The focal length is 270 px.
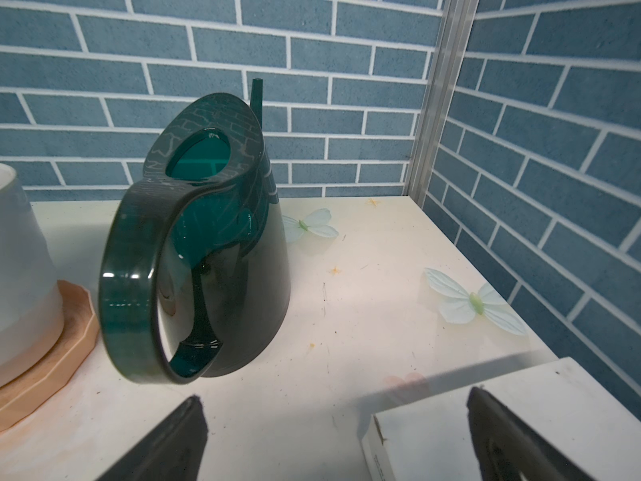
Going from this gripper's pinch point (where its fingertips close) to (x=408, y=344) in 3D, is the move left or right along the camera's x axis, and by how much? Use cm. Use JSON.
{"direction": "right", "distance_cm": 7.1}

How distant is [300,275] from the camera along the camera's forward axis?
30.7cm

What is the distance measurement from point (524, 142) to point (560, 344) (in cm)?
21.8

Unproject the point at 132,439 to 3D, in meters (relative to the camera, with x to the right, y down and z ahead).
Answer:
(-0.120, 0.118, 0.173)

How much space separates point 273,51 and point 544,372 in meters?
0.446

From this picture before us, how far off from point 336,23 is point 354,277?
0.332 meters

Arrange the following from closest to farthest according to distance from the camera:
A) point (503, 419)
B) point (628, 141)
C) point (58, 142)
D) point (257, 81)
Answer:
point (503, 419)
point (628, 141)
point (257, 81)
point (58, 142)

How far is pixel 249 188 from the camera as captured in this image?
184 mm

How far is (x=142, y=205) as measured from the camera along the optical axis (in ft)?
0.429

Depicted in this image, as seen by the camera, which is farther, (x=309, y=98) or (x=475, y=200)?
(x=309, y=98)

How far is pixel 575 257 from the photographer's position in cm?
26.4

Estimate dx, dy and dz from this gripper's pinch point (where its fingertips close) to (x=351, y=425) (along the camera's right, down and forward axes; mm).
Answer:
(13, 67, 91)

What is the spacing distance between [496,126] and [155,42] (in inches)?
17.95

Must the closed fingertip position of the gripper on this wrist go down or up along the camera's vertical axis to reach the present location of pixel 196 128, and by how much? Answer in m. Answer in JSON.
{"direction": "up", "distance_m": 0.131}

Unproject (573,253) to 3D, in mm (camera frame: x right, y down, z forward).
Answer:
(259, 12, 265)

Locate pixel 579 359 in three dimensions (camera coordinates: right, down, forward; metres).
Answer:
(0.262, 0.112, 0.259)

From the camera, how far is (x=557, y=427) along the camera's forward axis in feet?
0.482

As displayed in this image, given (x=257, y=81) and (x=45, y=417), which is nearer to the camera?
(x=45, y=417)

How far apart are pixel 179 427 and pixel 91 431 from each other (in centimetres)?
15.7

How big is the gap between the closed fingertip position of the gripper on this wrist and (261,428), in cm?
12.0

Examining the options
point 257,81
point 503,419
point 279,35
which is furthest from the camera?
point 279,35

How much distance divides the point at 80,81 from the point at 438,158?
1.777ft

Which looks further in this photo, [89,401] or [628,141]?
[628,141]

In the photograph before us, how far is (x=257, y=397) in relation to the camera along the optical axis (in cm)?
19.7

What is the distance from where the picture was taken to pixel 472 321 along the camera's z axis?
267mm

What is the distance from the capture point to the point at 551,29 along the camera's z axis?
0.287m

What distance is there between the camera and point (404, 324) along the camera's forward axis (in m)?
0.259
